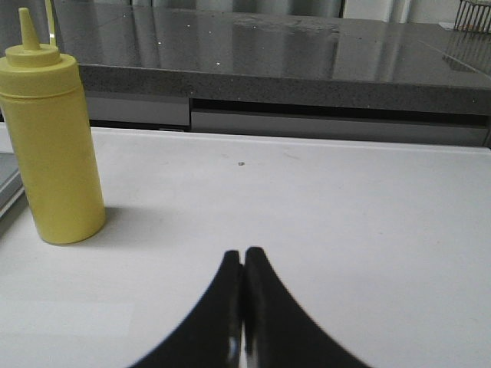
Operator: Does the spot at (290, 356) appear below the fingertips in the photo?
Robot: Yes
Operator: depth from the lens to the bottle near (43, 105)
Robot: 28.8 cm
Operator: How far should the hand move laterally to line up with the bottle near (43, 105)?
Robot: 15.5 cm to the left
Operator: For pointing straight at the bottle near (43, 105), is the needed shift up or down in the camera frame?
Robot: Up
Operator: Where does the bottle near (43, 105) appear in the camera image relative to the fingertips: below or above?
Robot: Above
